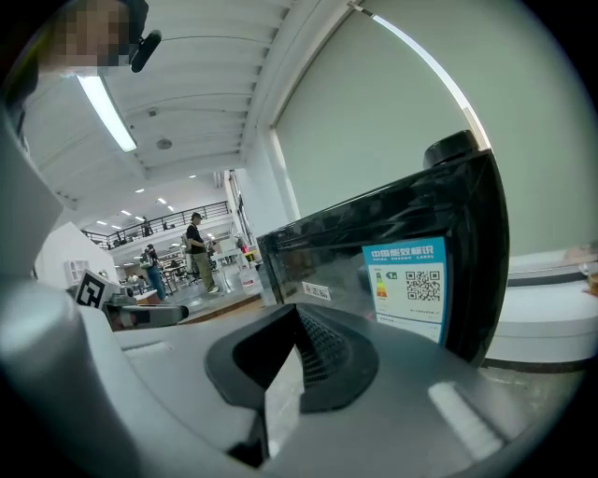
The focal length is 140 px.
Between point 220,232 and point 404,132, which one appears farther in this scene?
point 220,232

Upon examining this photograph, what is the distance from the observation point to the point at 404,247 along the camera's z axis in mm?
101

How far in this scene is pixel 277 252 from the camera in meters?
0.279

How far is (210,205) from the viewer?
454.3cm

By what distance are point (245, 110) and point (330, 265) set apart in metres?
2.705

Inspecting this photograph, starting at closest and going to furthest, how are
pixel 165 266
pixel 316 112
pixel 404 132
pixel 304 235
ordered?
pixel 304 235 → pixel 404 132 → pixel 316 112 → pixel 165 266

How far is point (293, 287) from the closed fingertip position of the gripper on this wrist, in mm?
168

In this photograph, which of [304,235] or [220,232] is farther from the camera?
[220,232]

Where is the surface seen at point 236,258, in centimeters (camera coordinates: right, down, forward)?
(-134.8, 51.6, 303.8)

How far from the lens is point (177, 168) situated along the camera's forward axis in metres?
2.202

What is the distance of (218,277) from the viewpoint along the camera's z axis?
122.63 inches

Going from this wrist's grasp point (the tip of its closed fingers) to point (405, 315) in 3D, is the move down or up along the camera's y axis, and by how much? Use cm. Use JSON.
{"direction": "down", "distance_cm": 2.5}

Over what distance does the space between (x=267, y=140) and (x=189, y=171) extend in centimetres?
180.5

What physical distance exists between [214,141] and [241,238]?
2755 mm

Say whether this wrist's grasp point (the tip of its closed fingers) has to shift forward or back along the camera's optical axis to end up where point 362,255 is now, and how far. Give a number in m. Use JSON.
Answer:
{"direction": "forward", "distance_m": 0.030}

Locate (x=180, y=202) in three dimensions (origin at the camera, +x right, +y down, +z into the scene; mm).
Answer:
(-4055, -1166, 4088)

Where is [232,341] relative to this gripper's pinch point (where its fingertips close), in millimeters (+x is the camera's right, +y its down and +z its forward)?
(-24, -1, -50)

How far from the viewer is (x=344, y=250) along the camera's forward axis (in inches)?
6.06

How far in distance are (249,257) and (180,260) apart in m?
3.366

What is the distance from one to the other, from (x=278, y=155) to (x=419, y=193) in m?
2.171

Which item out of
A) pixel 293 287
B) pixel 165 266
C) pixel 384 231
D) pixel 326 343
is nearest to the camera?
pixel 326 343

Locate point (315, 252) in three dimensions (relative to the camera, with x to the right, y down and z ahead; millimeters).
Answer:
(26, 24, 193)

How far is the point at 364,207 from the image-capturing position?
4.81 inches

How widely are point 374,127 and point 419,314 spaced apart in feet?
3.997

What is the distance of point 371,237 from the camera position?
0.124 m

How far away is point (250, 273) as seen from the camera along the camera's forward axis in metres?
2.485

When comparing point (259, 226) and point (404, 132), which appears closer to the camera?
point (404, 132)
